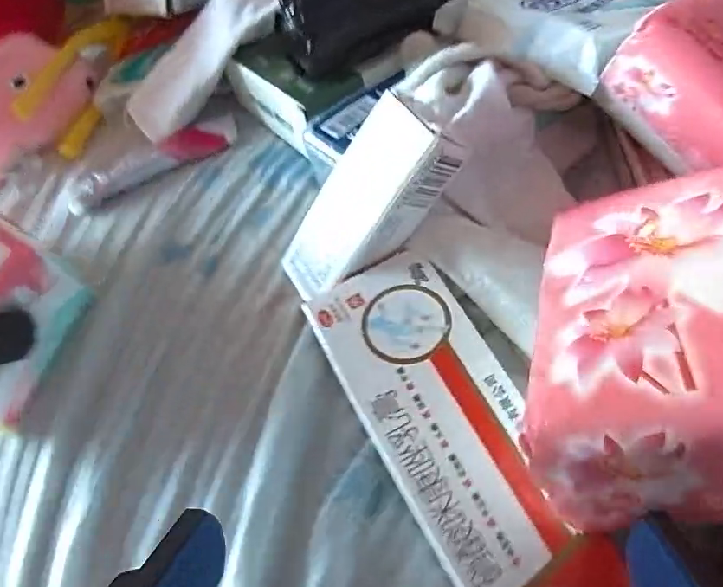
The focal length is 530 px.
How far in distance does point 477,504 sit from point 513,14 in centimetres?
17.1

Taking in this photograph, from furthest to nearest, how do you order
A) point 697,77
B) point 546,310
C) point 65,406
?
1. point 65,406
2. point 697,77
3. point 546,310

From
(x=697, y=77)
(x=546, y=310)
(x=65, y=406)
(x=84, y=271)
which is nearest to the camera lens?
(x=546, y=310)

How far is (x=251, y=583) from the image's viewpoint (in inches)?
5.27

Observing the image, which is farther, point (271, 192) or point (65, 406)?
point (271, 192)

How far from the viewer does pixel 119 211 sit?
229mm

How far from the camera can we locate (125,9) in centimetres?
26.3

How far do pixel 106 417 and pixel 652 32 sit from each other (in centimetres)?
22.4

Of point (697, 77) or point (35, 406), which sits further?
point (35, 406)

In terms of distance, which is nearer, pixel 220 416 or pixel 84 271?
pixel 220 416

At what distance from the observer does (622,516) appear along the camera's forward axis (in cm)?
9.4

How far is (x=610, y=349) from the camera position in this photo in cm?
9.2

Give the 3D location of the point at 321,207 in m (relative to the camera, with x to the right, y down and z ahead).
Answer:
(-0.013, -0.027, 0.165)

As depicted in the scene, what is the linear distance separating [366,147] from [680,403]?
0.354 ft

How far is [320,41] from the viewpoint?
7.26 inches

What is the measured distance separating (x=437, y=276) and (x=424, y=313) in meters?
0.013

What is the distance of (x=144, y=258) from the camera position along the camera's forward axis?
209 millimetres

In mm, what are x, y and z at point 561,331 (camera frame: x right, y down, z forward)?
(40, 7, 102)

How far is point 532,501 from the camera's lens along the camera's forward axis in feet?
0.393

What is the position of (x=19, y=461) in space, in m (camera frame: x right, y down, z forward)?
(-0.135, 0.059, 0.170)

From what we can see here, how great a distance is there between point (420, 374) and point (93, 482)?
0.119 meters

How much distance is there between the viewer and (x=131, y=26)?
0.284 meters

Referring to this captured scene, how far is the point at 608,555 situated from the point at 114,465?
15.5 centimetres
